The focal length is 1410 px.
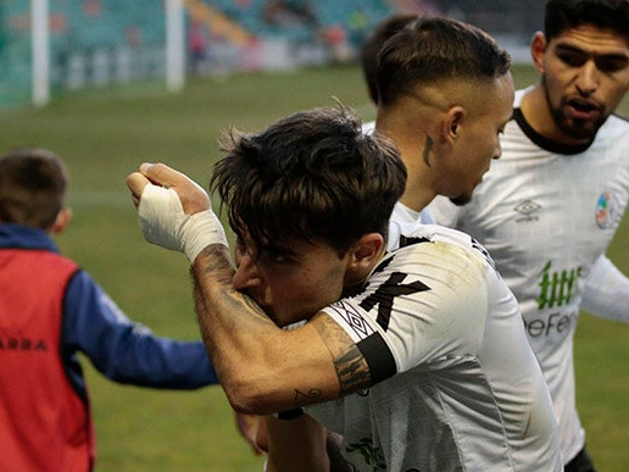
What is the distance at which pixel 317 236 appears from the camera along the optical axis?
233cm

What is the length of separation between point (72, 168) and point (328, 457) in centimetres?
1609

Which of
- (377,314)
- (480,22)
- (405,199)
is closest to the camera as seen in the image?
(377,314)

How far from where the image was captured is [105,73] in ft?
103

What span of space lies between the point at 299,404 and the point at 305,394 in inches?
0.8

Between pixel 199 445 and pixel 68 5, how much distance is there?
2343cm

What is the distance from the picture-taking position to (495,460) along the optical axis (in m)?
2.52

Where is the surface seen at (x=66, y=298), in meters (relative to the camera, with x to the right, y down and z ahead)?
(-0.73, 0.18, 4.20)

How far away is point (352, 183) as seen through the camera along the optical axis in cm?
231

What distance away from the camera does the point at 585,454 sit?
13.7ft

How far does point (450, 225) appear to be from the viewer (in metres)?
3.93

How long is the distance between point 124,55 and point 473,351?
101ft

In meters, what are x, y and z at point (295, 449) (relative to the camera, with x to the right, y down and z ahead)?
(-0.04, 0.42, 2.80)

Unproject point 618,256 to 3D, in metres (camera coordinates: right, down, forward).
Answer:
(2.70, 0.18, 12.49)

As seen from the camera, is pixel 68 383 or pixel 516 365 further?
pixel 68 383

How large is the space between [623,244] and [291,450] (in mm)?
10794

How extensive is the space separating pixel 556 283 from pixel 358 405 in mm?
1758

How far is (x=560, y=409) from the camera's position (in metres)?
4.08

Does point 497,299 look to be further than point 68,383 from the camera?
No

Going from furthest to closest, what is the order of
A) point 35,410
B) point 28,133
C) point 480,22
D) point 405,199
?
point 480,22 → point 28,133 → point 35,410 → point 405,199

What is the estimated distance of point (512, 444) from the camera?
8.32 feet

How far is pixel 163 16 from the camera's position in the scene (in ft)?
114

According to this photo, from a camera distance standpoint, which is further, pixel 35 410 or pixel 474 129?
pixel 35 410
